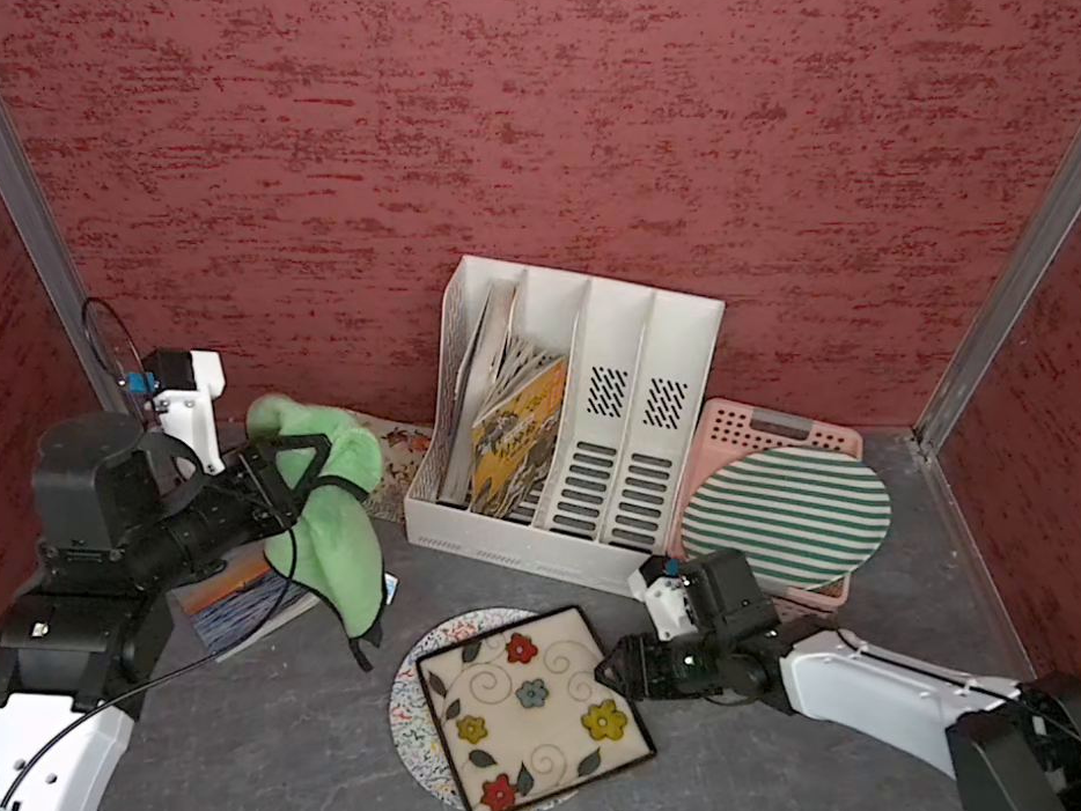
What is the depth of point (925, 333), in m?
1.14
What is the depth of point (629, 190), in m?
0.98
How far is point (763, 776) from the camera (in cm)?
91.1
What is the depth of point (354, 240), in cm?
103.0
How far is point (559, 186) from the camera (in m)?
0.97
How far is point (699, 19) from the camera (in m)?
0.83
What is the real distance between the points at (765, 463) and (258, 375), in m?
0.71
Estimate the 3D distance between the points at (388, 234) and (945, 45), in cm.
62.9
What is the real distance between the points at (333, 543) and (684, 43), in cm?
61.9
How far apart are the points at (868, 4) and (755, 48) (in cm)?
10.9
